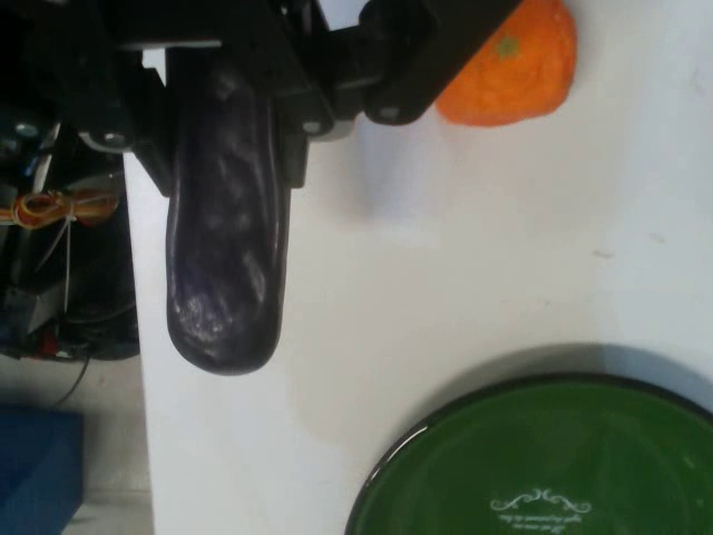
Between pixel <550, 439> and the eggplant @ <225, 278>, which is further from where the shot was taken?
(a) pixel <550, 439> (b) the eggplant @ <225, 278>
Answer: (a)
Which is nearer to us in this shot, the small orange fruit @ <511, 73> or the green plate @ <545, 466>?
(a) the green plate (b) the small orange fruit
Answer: (b)
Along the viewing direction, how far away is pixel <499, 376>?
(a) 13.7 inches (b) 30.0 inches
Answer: (a)
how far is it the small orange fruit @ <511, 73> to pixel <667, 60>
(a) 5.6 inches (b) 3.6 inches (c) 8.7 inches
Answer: (b)
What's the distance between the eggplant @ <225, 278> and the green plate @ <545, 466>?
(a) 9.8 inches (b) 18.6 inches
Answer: (a)
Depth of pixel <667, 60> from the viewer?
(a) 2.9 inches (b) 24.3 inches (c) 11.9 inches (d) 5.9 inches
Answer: (c)
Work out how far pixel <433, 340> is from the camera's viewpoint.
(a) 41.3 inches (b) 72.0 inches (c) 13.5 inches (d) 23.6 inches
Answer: (c)
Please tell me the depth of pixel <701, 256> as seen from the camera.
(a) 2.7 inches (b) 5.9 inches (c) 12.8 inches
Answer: (c)
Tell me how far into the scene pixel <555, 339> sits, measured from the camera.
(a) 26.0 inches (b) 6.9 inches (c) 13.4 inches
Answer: (c)
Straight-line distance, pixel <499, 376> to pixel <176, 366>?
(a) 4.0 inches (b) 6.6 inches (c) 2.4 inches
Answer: (b)
